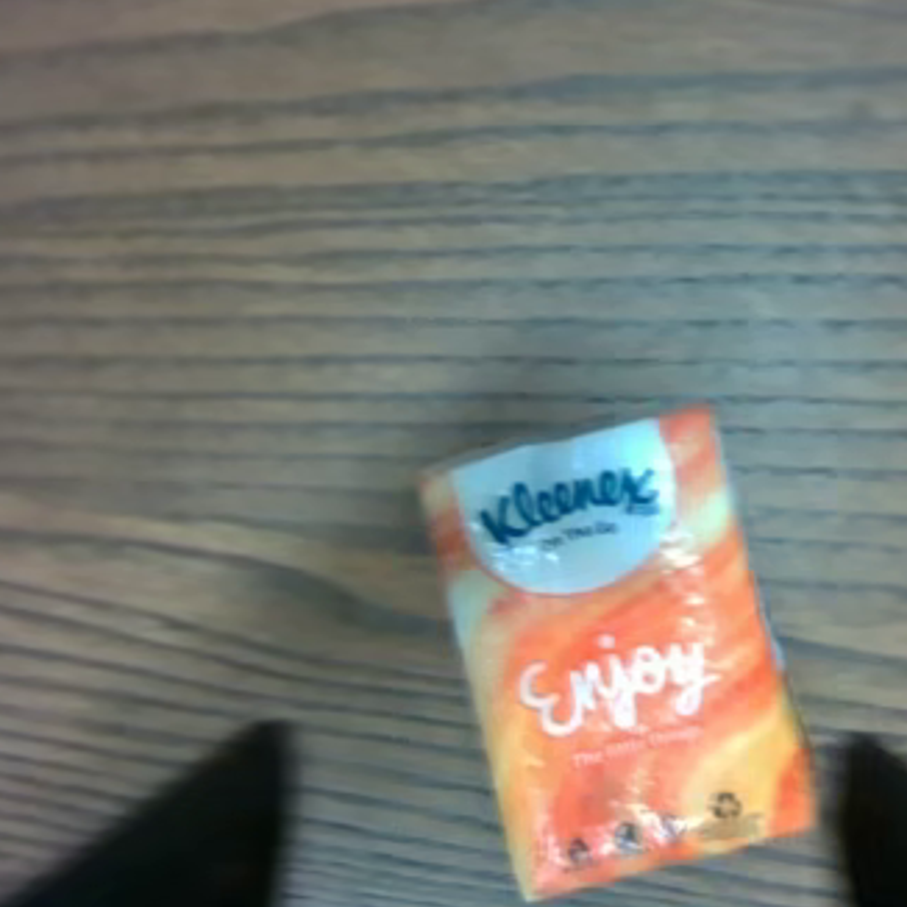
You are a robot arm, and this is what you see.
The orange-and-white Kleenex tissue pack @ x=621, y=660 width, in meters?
about 0.049 m

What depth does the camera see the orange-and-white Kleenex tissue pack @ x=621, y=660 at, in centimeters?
about 14.4 cm

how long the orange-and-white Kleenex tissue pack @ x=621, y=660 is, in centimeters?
about 6.9 cm

